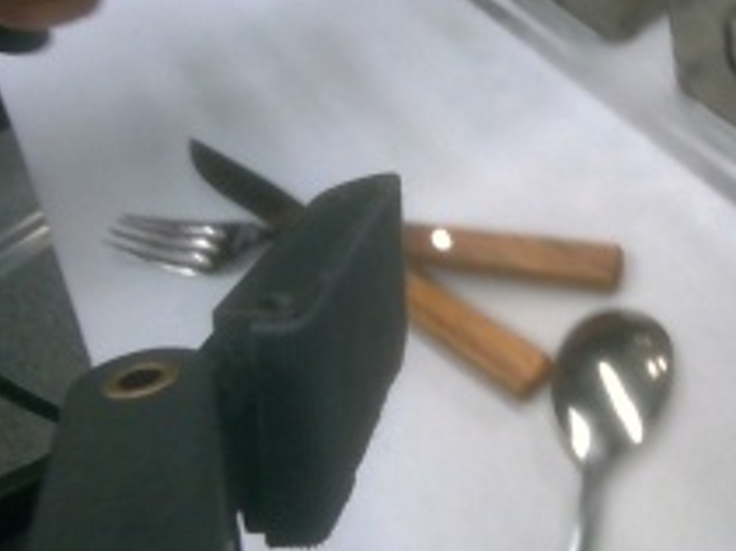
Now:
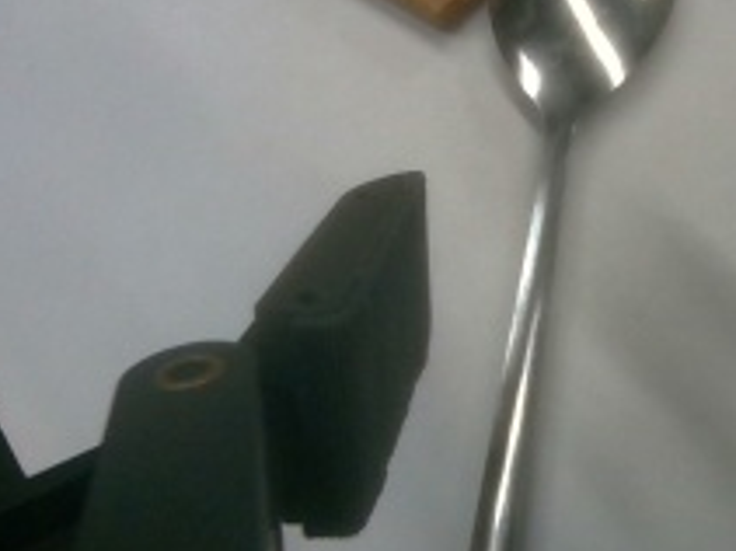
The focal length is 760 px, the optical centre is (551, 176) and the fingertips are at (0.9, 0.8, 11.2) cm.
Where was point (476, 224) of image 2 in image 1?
[535, 539]
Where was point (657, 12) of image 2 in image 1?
[661, 389]
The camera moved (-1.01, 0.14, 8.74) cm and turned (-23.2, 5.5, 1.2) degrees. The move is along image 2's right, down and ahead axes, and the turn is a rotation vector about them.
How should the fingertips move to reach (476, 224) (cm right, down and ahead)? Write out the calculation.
Same point in image 1: (535, 539)
Lens distortion: small, but the shift is too small to rely on once the turn is undone
Depth ~ 14.6 cm
Right of the camera = (x - centre x) * depth / focal length = (476 - 551) * 14.6 / 760 = -1.4 cm
Down from the camera = (y - centre y) * depth / focal length = (224 - 176) * 14.6 / 760 = 0.9 cm
Offset = (right, down, depth) - fingertips = (-1.4, 0.9, 14.6) - (0.9, 0.8, 11.2) = (-2.3, 0.1, 3.4) cm
Between the fingers? no
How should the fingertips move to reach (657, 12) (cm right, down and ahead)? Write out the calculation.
Same point in image 1: (661, 389)
Lens distortion: small
With the camera's turn undone = (661, 389) rotated by (23.2, -5.5, -1.2) degrees = (585, 73)
Disparity in x = 585 - 657 = -72 px
Pixels from centre = 585 - 551 = 34 px
Depth = (focal length * move right - pixels from centre * move ahead) / disparity = (760 * (-1.01) - 34 * 8.74) / (-72) = (-767.6 - 297.16) / (-72) = -1064.76 / (-72) = 14.8 cm
Right of the camera = (x - centre x) * depth / focal length = (657 - 551) * 14.8 / 760 = 2.1 cm
Down from the camera = (y - centre y) * depth / focal length = (12 - 176) * 14.8 / 760 = -3.2 cm
Offset = (right, down, depth) - fingertips = (2.1, -3.2, 14.8) - (0.9, 0.8, 11.2) = (1.2, -4.0, 3.6) cm
Between the fingers? no
